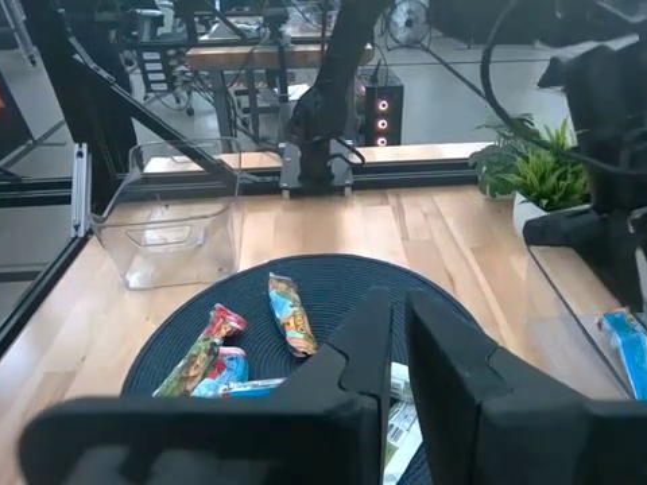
How far is the bar located at (632, 353) from me, looking through this camera in mm? Use a full sentence.
The camera sees the bar located at (632, 353) at a depth of 412 millimeters.
From the camera, how far is the spot at (115, 84) in mm? Use a full sentence.
The spot at (115, 84) is at a depth of 682 millimeters.
What's the distance from my viewpoint to the spot at (378, 130) in mm? Use a full sentence.
The z-distance from the camera to the spot at (378, 130) is 2845 millimeters.
